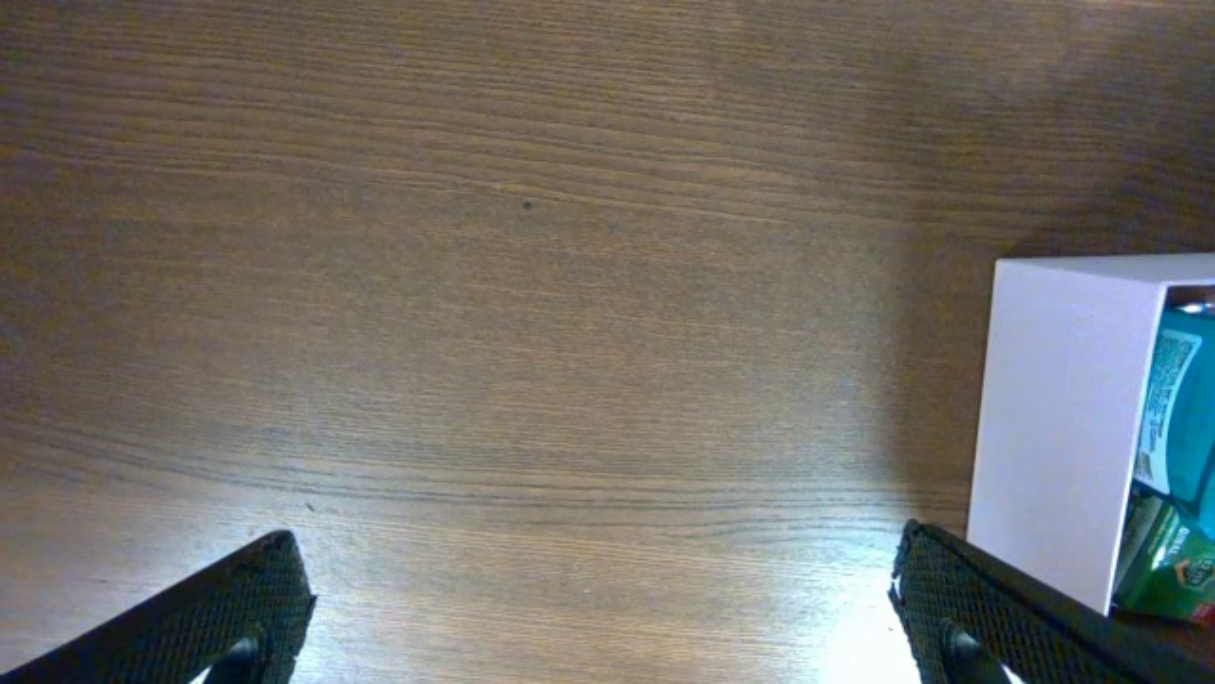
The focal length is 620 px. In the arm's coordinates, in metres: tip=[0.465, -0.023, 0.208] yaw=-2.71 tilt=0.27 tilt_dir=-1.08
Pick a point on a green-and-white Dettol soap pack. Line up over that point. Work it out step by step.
Green-and-white Dettol soap pack: pixel (1174, 462)
Where the gripper would land: (616, 330)
Error right in the image ≈ 0.196 m
Error up in the image ≈ -0.027 m
Image right, in the arm's axes = (cos(yaw), sin(yaw)) = (cos(-2.71), sin(-2.71)) = (-0.908, -0.418)
Image up, in the arm's axes = (-sin(yaw), cos(yaw)) = (0.418, -0.908)
Move = error right × image right + error up × image up = 0.196 × (-0.908, -0.418) + (-0.027) × (0.418, -0.908) = (-0.189, -0.057) m
Goal = tip + move = (0.465, -0.023) + (-0.189, -0.057) = (0.276, -0.080) m
Distance to move = √((-0.189)² + (-0.057)²) = 0.197 m
Lined up already (within 0.02 m)? 0.197 ≥ 0.02, so no
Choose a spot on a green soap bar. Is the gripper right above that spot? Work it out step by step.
Green soap bar: pixel (1166, 553)
Where the gripper would land: (616, 330)
Error right in the image ≈ 0.268 m
Error up in the image ≈ -0.101 m
Image right, in the arm's axes = (cos(yaw), sin(yaw)) = (cos(-2.71), sin(-2.71)) = (-0.908, -0.418)
Image up, in the arm's axes = (-sin(yaw), cos(yaw)) = (0.418, -0.908)
Move = error right × image right + error up × image up = 0.268 × (-0.908, -0.418) + (-0.101) × (0.418, -0.908) = (-0.286, -0.020) m
Goal = tip + move = (0.465, -0.023) + (-0.286, -0.020) = (0.179, -0.043) m
Distance to move = √((-0.286)² + (-0.020)²) = 0.287 m
Lined up (within 0.02 m)? 0.287 ≥ 0.02, so no
